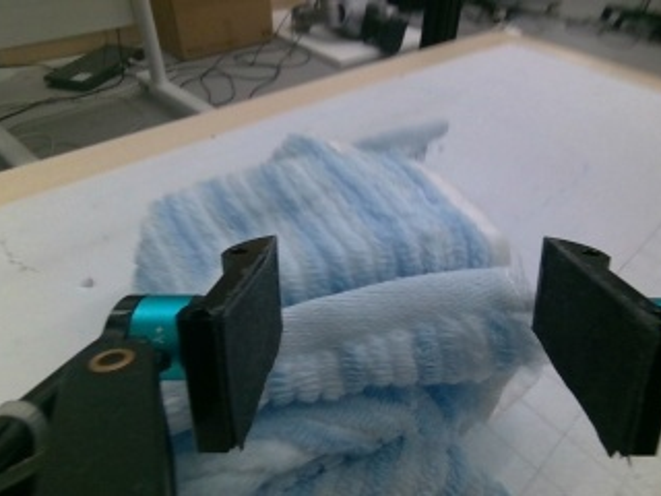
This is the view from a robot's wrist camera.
**Question:** How far away does the crumpled blue towel at (362, 259) sit from the point where this was shot?
**Answer:** Approx. 142 mm.

**Question:** How much distance separates the camera from the point at (302, 36)?
**Answer:** Approx. 2381 mm.

**Question:** closest to cam between the point at (281, 46) and the point at (356, 135)?
**Answer:** The point at (356, 135).

**Question:** Tell me: the point at (412, 125) or the point at (153, 182), which is nearer the camera?
**Answer:** The point at (153, 182).

**Question:** Estimate depth: the point at (546, 135).
**Answer:** Approx. 351 mm.

**Question:** How far does the point at (633, 156) lie from the point of view of this shot?
**Answer:** Approx. 329 mm.

**Question:** If you measured straight from the point at (633, 156) to the crumpled blue towel at (362, 259) with a ruler, what would you get?
**Answer:** Approx. 302 mm.

